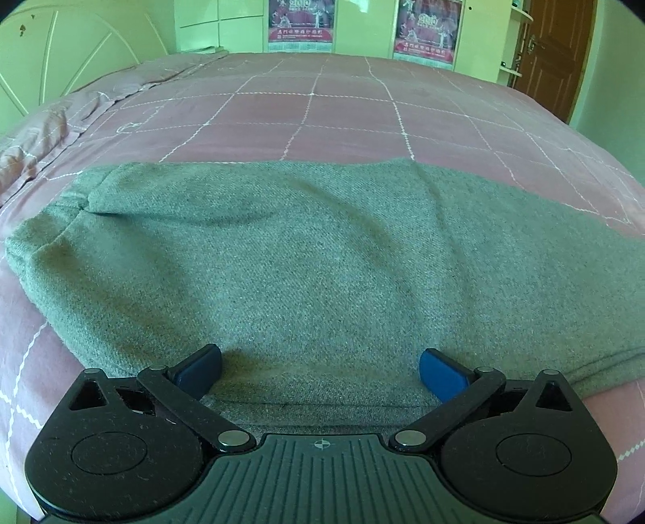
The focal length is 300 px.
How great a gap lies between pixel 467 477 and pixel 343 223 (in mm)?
182

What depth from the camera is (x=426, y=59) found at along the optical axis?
1400mm

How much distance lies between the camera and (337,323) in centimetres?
15.6

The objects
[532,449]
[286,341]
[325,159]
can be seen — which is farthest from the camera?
[325,159]

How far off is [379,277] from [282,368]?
0.08 meters

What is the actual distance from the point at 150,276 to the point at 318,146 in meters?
0.26

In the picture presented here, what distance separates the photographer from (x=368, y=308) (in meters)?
0.16

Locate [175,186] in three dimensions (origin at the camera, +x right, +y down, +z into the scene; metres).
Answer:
(-0.106, -0.068, 0.195)

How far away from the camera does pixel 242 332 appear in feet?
0.49

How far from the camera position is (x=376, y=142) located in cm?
36.0

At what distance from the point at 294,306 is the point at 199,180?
12.4cm

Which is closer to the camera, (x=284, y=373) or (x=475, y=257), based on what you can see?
(x=284, y=373)

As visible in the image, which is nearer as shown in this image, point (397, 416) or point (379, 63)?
point (397, 416)

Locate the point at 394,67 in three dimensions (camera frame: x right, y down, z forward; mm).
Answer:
(247, -731, 830)

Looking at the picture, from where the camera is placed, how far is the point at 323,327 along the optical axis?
0.504ft

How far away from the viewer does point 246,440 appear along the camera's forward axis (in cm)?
6.2

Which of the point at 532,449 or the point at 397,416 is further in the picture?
the point at 397,416

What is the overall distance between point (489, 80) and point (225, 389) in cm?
219.1

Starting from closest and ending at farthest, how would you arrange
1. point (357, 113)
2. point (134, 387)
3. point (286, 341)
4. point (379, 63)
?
1. point (134, 387)
2. point (286, 341)
3. point (357, 113)
4. point (379, 63)

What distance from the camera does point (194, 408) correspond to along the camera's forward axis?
0.237 ft

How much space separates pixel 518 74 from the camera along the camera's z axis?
4.864 ft

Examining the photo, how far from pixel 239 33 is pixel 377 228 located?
1.87m

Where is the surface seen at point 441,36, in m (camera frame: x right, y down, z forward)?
(0.714, -1.465, 1.267)
